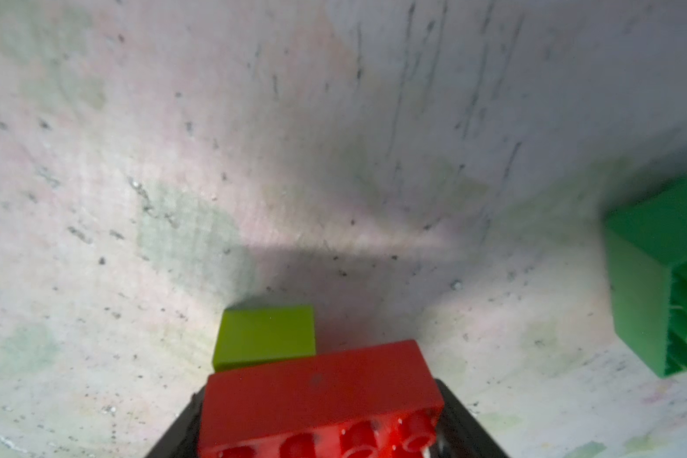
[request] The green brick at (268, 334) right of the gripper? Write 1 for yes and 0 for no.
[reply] 0
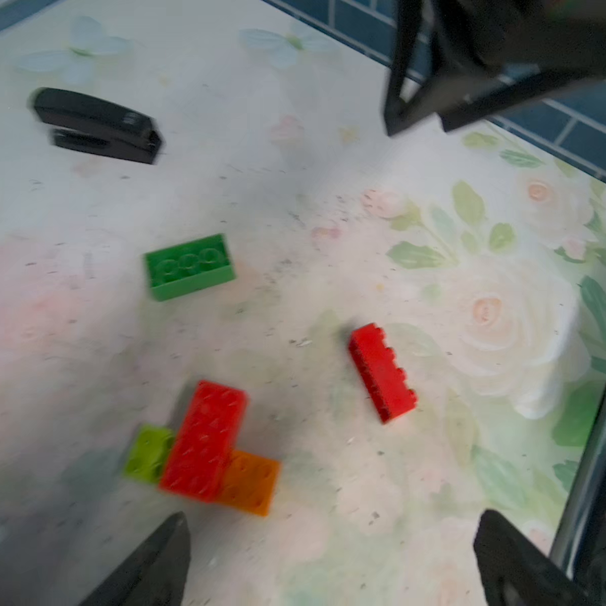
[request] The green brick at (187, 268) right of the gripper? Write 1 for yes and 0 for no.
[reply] 0
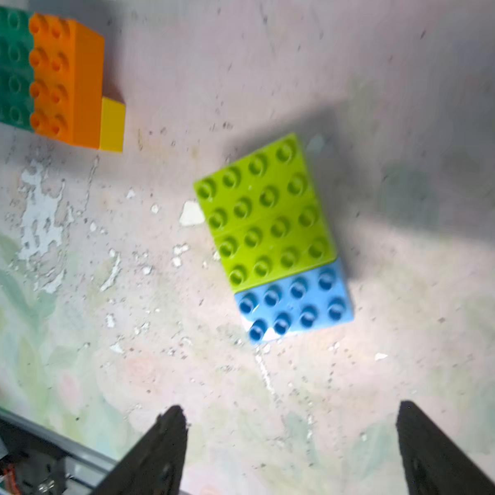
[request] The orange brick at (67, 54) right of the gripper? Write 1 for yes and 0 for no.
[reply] 0
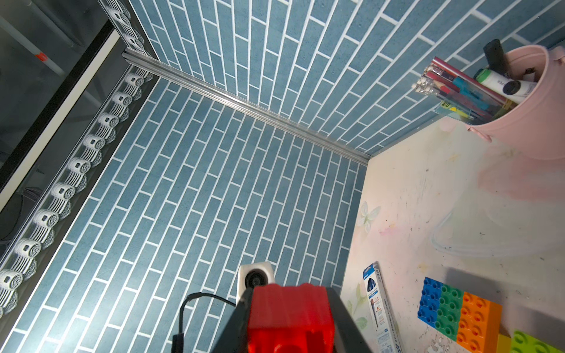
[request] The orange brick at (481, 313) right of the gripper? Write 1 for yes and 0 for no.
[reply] 1
